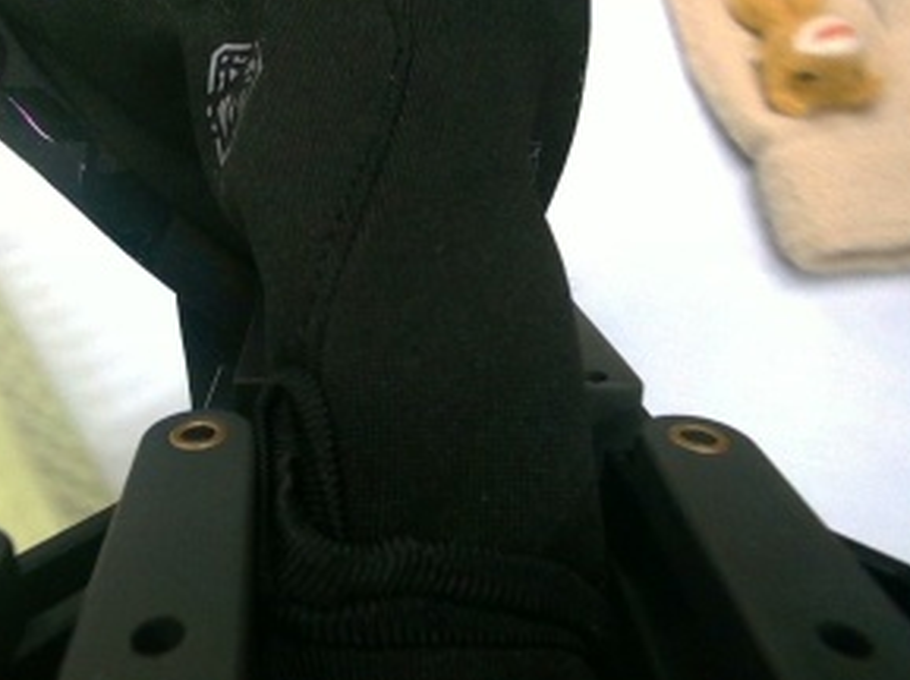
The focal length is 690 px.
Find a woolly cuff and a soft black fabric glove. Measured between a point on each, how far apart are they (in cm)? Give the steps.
Woolly cuff: at (876, 193), depth: about 23.8 cm
Soft black fabric glove: at (338, 105), depth: about 8.1 cm
Gap in the image plane: about 18.5 cm
Depth gap = 23.8 - 8.1 = 15.7 cm
Total distance = sqrt(gap in the image plane^2 + depth gap^2) = sqrt(18.5^2 + 15.7^2) = 24.3 cm
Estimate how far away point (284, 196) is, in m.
0.082
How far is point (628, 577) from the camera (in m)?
0.073
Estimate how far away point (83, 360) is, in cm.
26.9
